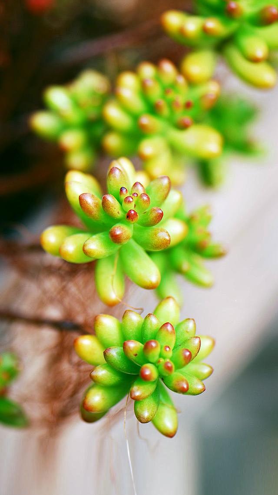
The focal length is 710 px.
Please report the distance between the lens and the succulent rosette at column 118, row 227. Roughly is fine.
approximately 8 in

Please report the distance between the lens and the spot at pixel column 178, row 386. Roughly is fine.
approximately 8 in

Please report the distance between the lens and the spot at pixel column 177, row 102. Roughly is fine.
approximately 10 in

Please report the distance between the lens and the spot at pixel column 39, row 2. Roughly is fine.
approximately 11 in

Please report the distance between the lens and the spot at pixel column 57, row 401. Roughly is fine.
approximately 11 in

